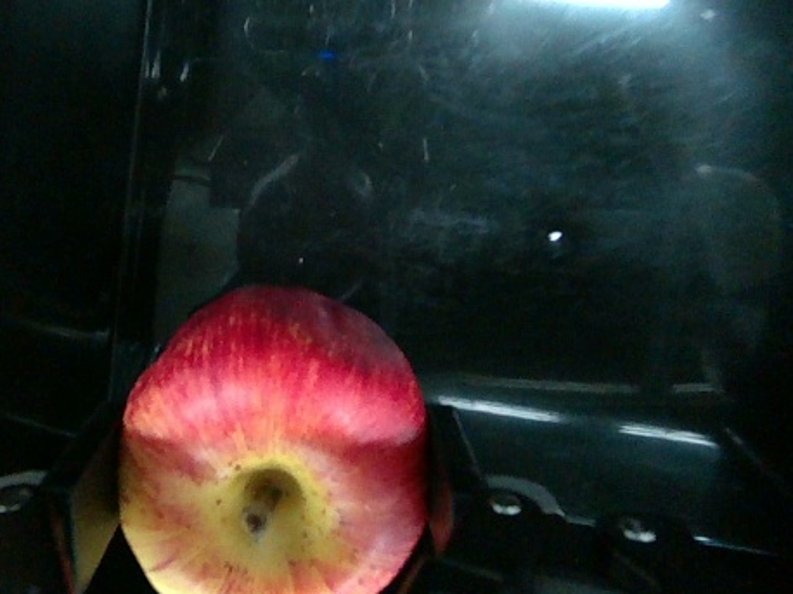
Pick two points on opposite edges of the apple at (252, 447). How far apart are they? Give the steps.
Real size ≈ 6.1 cm
Endpoints: (122, 447), (425, 447)
Size in pixels = 425 - 122 = 303 px
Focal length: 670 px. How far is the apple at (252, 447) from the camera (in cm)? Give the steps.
Depth = focal length · real size / size in pixels = 670 · 6.1 / 303 = 13.5 cm
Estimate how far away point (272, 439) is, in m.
0.127
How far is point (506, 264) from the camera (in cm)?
23.4
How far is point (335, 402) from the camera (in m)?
0.130
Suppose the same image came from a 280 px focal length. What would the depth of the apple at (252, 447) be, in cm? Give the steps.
Depth = focal length · real size / size in pixels = 280 · 6.1 / 303 = 5.6 cm
